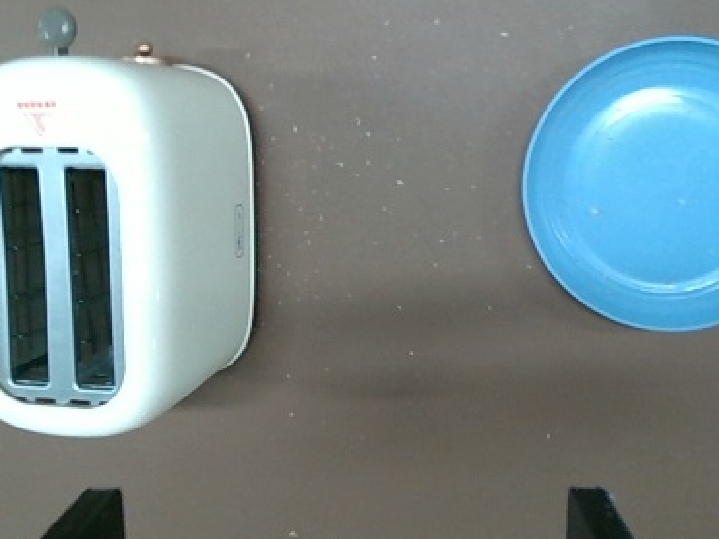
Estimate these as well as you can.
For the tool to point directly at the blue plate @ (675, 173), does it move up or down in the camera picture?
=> up
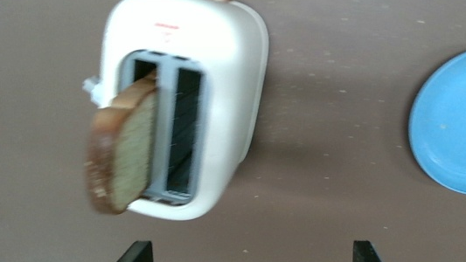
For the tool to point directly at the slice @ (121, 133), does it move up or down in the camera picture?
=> up
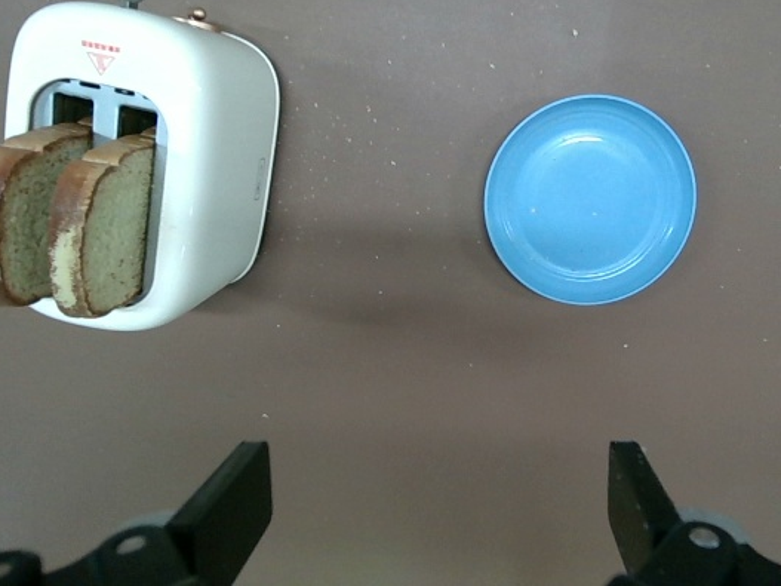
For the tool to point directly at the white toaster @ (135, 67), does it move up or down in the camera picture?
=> up
